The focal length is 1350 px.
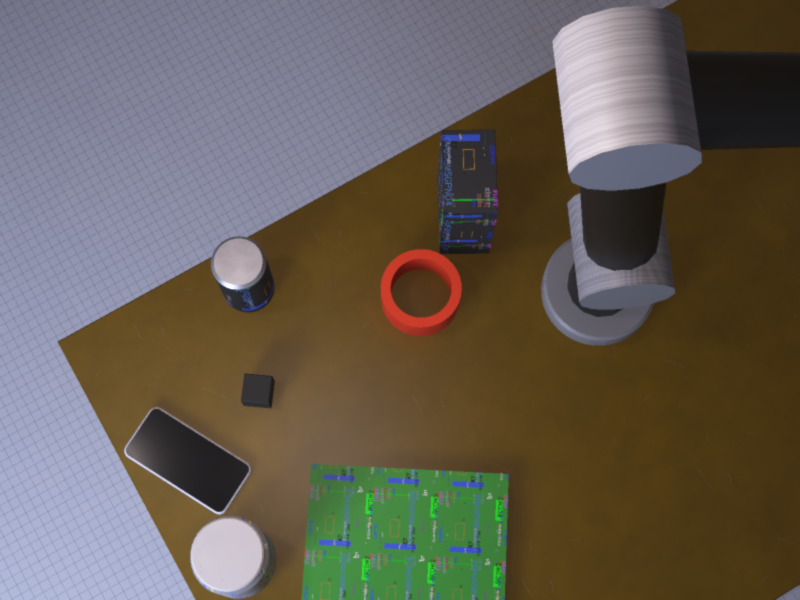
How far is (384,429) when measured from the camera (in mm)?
1675

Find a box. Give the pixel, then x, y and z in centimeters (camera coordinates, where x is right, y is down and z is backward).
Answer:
(467, 191), at (7.9, -12.7, -157.4)

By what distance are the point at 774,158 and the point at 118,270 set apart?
120.4cm

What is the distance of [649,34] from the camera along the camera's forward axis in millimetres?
1067

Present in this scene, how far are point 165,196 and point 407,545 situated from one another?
3.480 ft

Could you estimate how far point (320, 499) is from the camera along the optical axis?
1640mm

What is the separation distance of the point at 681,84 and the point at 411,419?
71.8 centimetres

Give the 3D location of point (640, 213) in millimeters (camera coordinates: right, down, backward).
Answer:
(228, -82, -1278)

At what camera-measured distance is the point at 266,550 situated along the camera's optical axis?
1.532 m

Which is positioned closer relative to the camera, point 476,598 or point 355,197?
point 476,598

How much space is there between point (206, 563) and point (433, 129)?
3.909ft

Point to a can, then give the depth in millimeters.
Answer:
[243, 274], 1599 millimeters

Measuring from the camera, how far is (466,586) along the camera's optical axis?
5.295 ft

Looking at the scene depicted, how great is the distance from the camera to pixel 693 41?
5.929 feet

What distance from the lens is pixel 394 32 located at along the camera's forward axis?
2544mm

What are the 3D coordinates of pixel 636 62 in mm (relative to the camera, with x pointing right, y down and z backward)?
(186, -187, -1059)

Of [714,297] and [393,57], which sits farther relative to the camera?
[393,57]

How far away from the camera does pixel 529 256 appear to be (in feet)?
5.680

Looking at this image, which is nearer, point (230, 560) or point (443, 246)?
point (230, 560)
